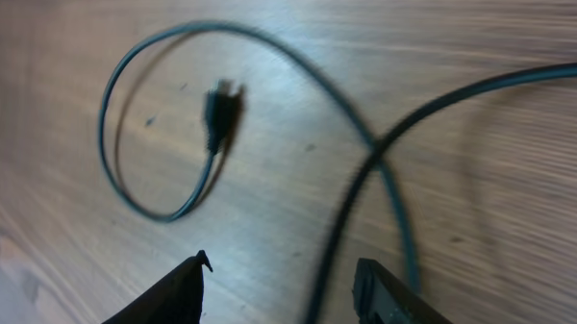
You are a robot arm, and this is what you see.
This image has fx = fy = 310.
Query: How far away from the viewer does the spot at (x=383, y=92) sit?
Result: The camera is 170 mm from the spot at (x=383, y=92).
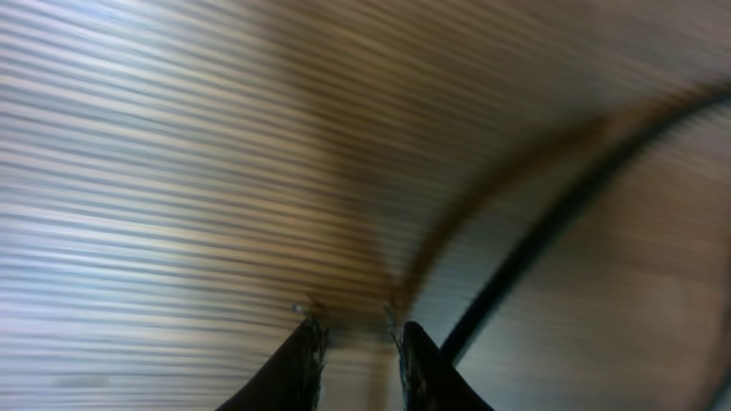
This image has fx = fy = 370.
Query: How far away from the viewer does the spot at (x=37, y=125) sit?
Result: The camera is 67 mm from the spot at (x=37, y=125).
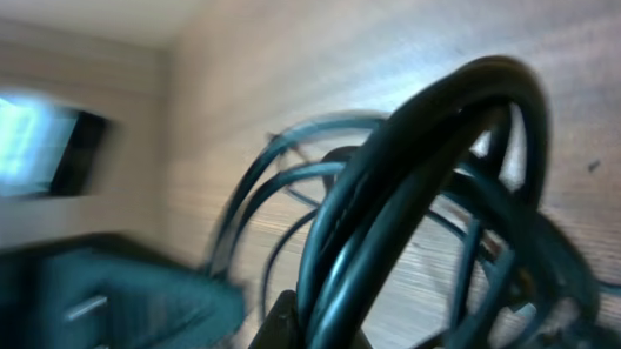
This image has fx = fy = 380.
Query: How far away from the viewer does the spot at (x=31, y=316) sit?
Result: The camera is 139 mm from the spot at (x=31, y=316).
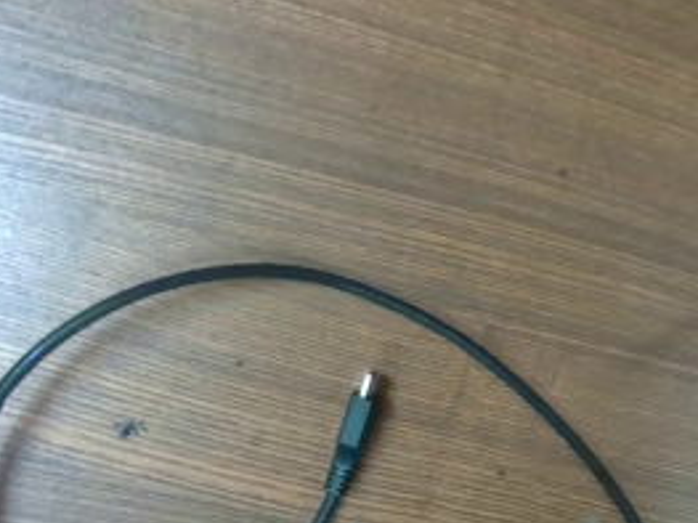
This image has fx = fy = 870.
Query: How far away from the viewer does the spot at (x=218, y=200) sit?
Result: The camera is 372 mm from the spot at (x=218, y=200).
